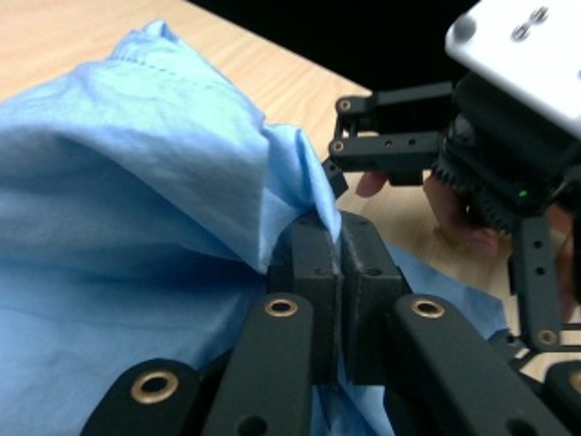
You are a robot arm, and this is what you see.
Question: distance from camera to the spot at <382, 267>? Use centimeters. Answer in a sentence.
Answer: The estimated depth of the spot at <382, 267> from the camera is 8.1 centimeters.

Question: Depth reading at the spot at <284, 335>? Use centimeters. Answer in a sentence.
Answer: The spot at <284, 335> lies at roughly 6.4 centimeters from the camera.

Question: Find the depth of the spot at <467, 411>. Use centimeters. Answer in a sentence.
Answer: The photo places the spot at <467, 411> at a depth of 4.8 centimeters.

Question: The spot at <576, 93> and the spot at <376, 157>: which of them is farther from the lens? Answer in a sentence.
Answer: Depth comparison of the spot at <576, 93> and the spot at <376, 157>: the farther is the spot at <376, 157>.

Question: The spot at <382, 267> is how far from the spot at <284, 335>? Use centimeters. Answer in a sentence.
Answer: distance from the spot at <284, 335> to the spot at <382, 267> is roughly 2.8 centimeters

